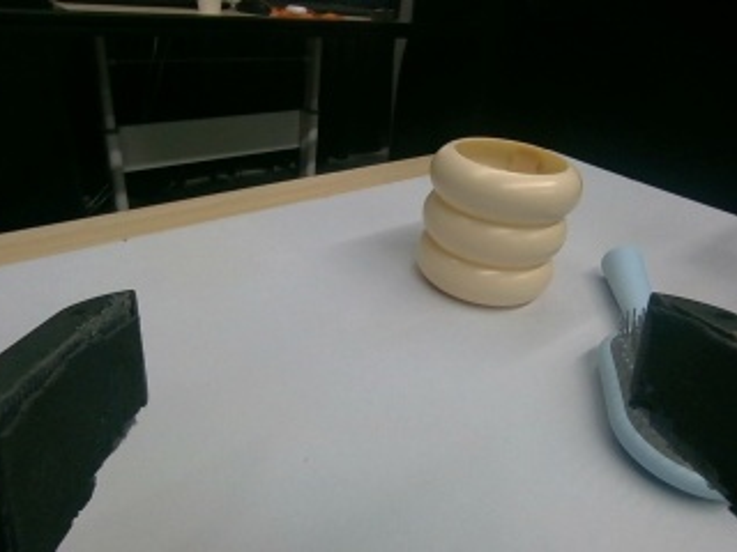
The surface at (457, 143) appears at a camera distance of 14.6 in.
In this photo, of the surface at (61, 102) and the surface at (171, 323), the more distant one is the surface at (61, 102).
The z-distance from the camera to the surface at (256, 474) is 8.9 in.
In this photo, of the surface at (49, 49) and the surface at (72, 194), the more distant one is the surface at (72, 194).
The surface at (56, 187) appears at a camera distance of 51.0 in.
The surface at (49, 49) and the surface at (72, 194) are 14.5 in apart.
